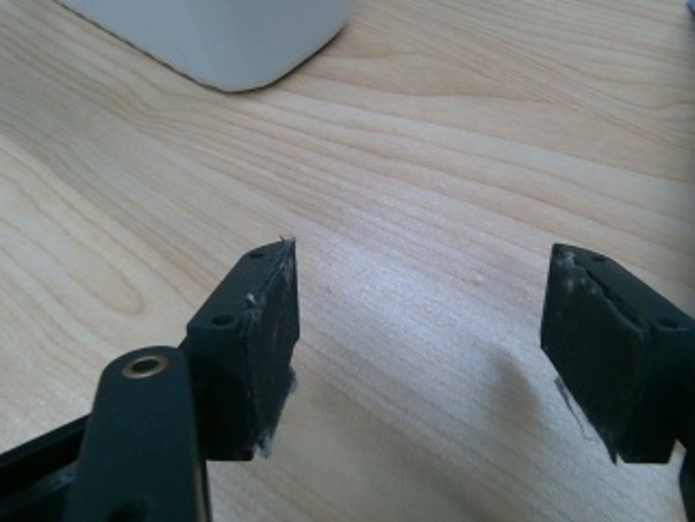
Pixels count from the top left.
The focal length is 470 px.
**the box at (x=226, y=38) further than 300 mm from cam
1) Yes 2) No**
2

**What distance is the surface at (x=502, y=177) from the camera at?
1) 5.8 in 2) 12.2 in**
1

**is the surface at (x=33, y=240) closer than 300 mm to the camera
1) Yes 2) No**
1

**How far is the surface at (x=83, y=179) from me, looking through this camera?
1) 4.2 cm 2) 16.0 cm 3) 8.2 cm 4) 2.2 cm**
2

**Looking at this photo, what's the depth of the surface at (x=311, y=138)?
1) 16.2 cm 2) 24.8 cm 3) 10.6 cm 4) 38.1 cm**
1

